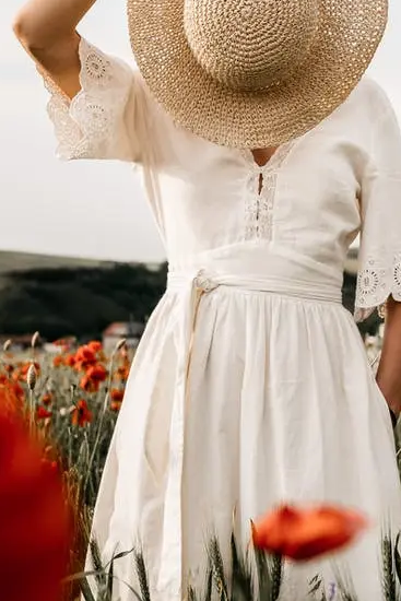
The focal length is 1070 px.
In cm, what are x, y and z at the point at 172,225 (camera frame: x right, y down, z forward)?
(-6, -15, 212)

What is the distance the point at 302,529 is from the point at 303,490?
1322mm

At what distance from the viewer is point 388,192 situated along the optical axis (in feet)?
7.06

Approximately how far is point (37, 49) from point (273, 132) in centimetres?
47

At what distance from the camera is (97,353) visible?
3557mm

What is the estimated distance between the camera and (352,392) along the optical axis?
202 cm

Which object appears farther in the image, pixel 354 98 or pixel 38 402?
pixel 38 402

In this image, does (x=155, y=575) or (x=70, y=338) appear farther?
(x=70, y=338)

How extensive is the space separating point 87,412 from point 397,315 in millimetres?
1053

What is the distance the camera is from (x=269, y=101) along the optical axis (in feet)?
6.56

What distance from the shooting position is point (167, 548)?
6.06 ft

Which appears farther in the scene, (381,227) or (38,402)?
(38,402)

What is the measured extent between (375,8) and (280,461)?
882 millimetres

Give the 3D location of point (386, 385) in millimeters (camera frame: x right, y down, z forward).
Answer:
(380, 173, 2175)

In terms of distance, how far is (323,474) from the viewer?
1903 millimetres

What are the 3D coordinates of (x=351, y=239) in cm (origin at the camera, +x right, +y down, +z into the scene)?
(31, -13, 219)

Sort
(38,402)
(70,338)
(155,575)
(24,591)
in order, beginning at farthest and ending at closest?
(70,338) > (38,402) > (155,575) > (24,591)

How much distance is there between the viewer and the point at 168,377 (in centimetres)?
202

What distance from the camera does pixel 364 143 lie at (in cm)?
213

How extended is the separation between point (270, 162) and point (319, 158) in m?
0.10

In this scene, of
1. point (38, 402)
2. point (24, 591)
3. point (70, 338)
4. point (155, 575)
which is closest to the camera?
point (24, 591)

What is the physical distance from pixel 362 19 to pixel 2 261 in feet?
67.1

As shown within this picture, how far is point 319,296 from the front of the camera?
2.07 meters
